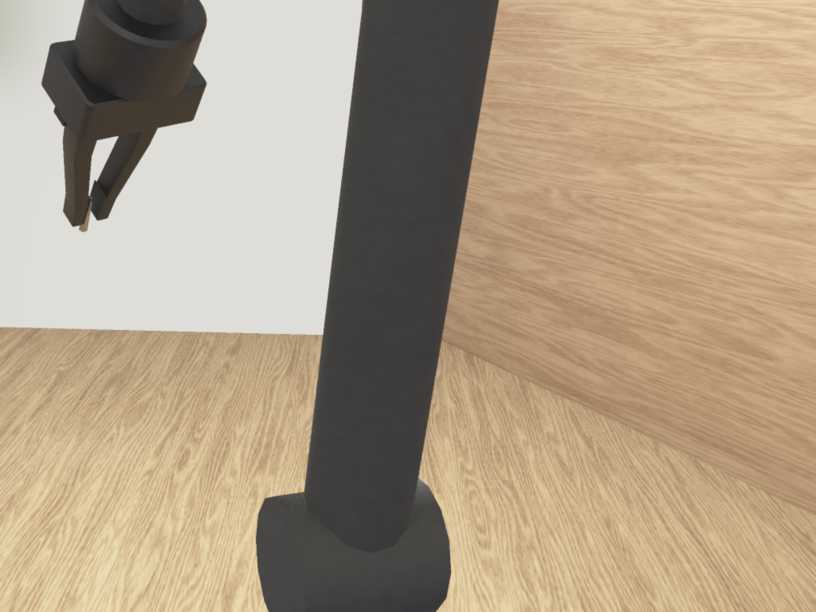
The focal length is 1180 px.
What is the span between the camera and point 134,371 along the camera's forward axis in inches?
174.12

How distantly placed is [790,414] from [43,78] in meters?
2.944

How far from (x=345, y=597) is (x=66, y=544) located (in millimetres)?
2718

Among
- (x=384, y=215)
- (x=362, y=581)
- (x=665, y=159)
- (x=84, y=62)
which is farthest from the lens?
(x=665, y=159)

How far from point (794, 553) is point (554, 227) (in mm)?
1582

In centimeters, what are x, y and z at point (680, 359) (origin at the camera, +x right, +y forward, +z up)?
(85.8, 373.2, -17.0)

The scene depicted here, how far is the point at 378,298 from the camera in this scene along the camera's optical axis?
0.379 metres

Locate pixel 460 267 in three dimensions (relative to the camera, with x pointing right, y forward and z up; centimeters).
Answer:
(21.3, 483.5, 15.8)

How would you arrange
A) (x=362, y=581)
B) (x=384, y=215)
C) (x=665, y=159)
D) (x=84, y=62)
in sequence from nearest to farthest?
(x=384, y=215), (x=362, y=581), (x=84, y=62), (x=665, y=159)

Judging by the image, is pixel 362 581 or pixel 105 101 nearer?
pixel 362 581

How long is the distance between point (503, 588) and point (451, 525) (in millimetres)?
372

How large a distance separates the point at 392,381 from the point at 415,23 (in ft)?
0.388

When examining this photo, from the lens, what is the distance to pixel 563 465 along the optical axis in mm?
3617

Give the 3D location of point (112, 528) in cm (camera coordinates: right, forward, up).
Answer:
(-76.4, 306.1, -57.6)

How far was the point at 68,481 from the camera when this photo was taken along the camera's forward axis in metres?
3.359

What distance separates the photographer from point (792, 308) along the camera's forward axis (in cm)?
331.2

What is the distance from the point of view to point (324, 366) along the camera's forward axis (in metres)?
0.404

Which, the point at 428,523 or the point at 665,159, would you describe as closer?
the point at 428,523

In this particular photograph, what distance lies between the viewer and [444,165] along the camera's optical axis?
14.29 inches

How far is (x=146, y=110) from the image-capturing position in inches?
29.84

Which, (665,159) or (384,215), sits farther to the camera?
(665,159)

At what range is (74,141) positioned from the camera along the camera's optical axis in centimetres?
77.9

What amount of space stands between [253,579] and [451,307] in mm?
2276
